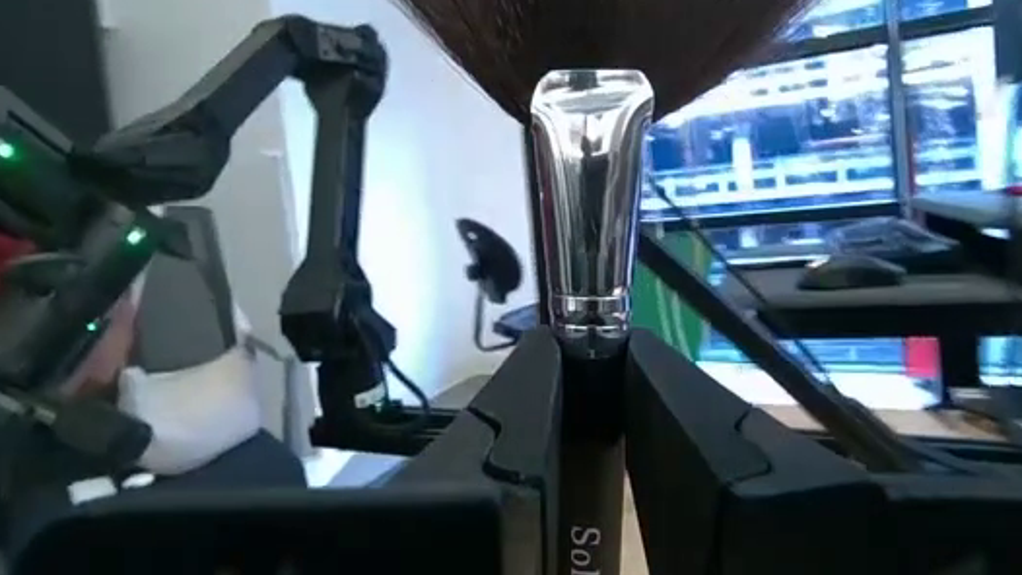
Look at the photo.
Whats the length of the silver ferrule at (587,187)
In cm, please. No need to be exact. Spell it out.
four centimetres
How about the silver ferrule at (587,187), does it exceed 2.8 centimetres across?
nope
